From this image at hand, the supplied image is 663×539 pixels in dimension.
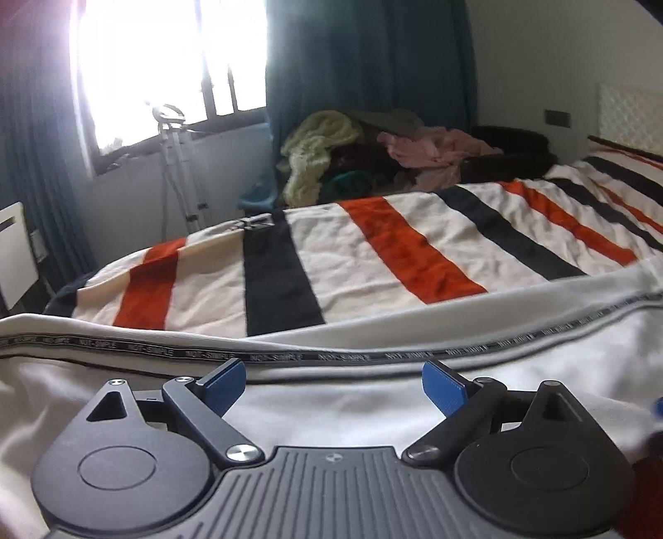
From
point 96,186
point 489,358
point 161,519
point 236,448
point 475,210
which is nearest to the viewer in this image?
point 161,519

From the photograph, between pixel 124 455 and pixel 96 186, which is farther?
pixel 96 186

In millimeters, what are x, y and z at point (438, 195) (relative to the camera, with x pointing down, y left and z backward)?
(-202, -222, -635)

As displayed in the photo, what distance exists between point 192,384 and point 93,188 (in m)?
1.842

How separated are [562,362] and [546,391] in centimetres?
21.3

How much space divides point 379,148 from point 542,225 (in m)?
0.951

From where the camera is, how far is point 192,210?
1392 mm

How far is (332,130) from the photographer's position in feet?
4.341

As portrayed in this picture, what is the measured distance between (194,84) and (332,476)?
1963 millimetres

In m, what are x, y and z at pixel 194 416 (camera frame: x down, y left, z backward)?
(0.036, 0.040, -0.074)

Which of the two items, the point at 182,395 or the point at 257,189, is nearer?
the point at 182,395

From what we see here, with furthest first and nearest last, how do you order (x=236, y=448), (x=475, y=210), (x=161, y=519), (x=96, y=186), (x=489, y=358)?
1. (x=96, y=186)
2. (x=475, y=210)
3. (x=489, y=358)
4. (x=236, y=448)
5. (x=161, y=519)

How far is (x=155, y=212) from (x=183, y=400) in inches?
67.01

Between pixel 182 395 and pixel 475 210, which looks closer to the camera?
pixel 182 395

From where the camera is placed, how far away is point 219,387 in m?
0.111

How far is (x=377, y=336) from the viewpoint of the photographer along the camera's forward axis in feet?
0.879

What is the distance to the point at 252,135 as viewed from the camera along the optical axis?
57.36 inches

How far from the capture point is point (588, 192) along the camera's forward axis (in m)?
0.613

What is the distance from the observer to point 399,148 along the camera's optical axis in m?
1.264

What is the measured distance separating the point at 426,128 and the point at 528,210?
42.03 inches

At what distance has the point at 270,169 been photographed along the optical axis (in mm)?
1491

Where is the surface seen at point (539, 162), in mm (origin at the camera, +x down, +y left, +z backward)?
(-584, -943, -1133)

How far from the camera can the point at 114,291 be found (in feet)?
1.350
